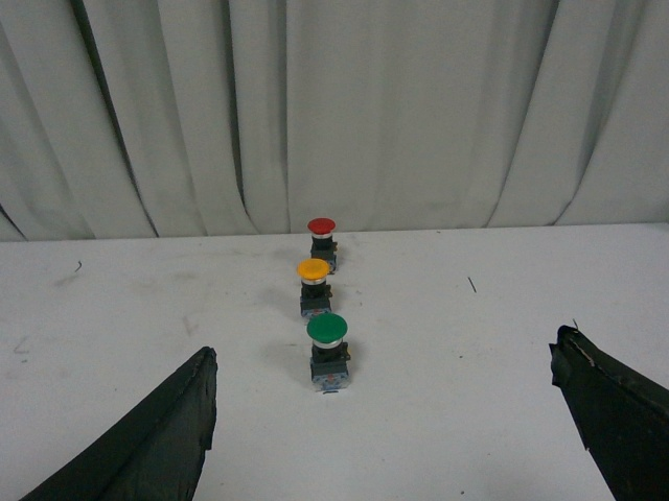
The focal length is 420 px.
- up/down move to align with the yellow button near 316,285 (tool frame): 20.3 cm down
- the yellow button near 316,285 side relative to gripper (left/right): Left
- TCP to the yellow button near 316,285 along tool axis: 32.7 cm
